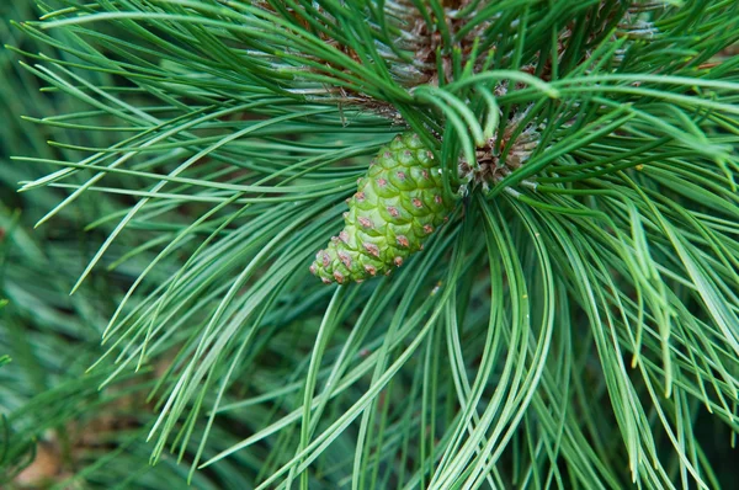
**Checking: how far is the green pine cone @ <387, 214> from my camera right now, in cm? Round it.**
That's 39 centimetres.

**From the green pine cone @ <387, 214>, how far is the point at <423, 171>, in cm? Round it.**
Roughly 2 centimetres.

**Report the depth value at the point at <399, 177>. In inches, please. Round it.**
That's 15 inches.

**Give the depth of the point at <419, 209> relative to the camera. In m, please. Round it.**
I'd say 0.39 metres.

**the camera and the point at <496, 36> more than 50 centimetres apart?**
no

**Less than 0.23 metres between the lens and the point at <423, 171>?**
no

